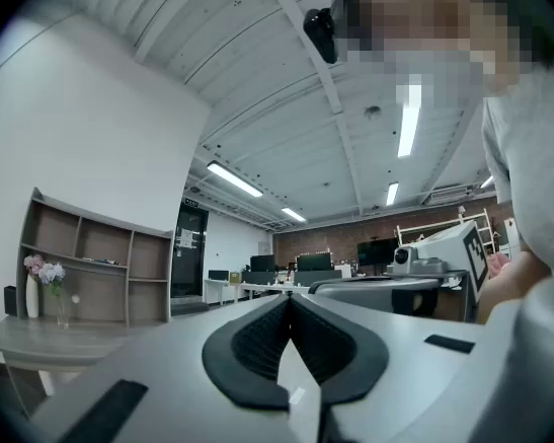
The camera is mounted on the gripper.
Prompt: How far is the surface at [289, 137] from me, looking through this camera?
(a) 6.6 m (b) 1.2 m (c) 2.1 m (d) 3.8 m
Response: c

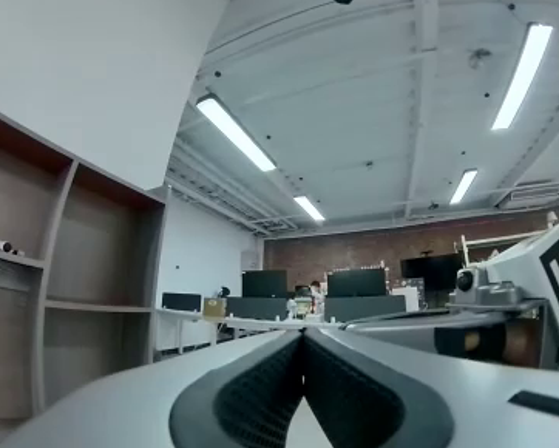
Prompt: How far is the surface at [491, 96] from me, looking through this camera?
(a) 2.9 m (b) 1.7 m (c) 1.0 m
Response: b

